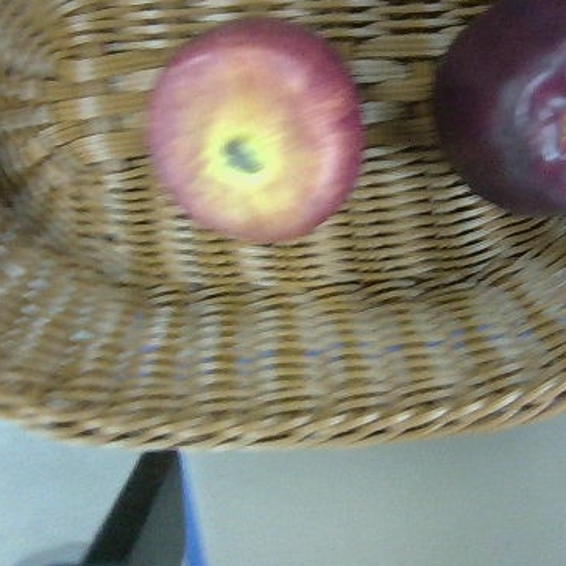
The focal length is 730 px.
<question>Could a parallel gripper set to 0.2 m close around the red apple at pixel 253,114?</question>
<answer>Yes</answer>
